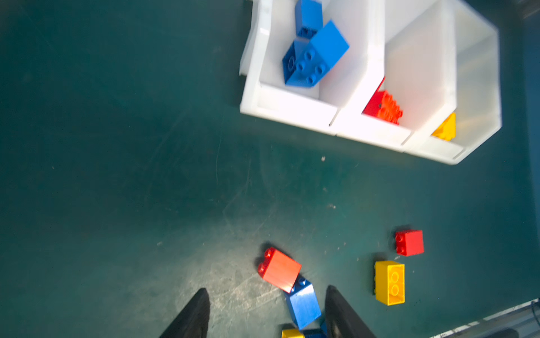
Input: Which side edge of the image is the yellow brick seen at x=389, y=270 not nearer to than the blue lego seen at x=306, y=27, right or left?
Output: Left.
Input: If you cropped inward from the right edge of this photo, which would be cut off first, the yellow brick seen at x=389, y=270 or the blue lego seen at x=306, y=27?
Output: The yellow brick.
